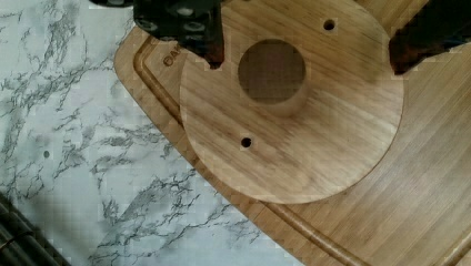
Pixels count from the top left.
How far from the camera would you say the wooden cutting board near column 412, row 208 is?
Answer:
That's 8.8 inches.
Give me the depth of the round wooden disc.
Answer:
I'd estimate 8.2 inches.
